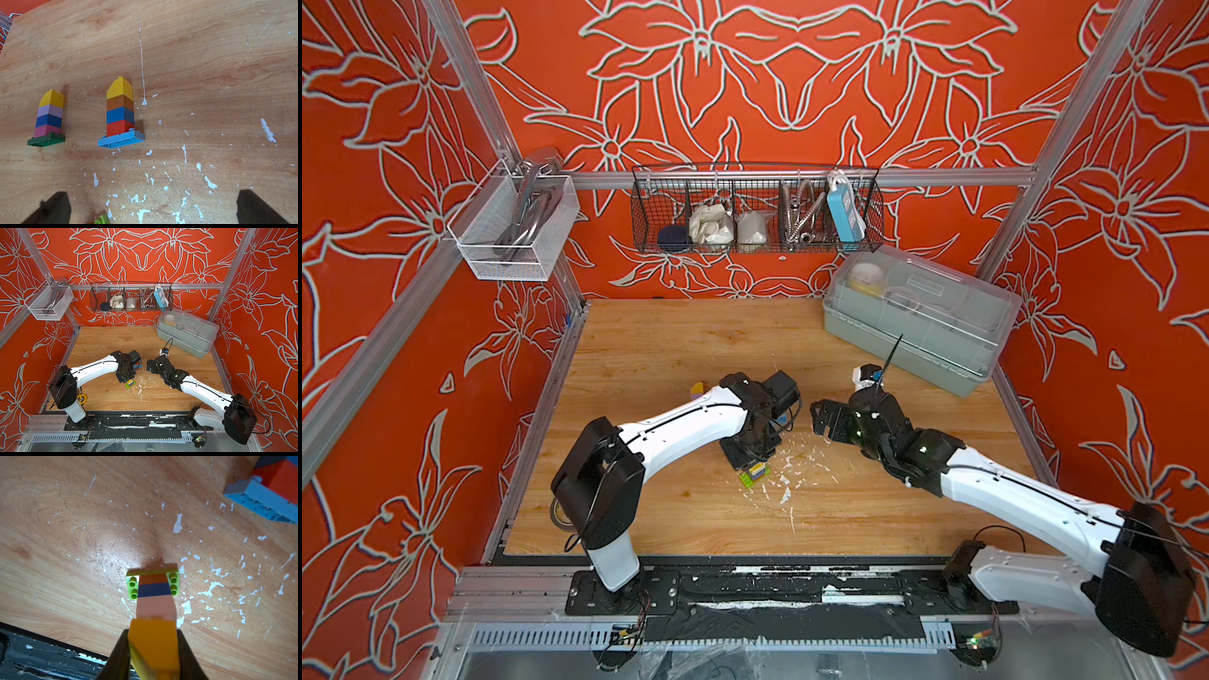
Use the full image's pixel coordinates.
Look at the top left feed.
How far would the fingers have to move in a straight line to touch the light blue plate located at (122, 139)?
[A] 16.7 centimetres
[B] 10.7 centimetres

[A] 16.7 centimetres

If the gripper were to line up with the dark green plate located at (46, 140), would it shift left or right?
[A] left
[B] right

[A] left

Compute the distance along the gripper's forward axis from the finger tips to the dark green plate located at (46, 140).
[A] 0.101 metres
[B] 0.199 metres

[B] 0.199 metres

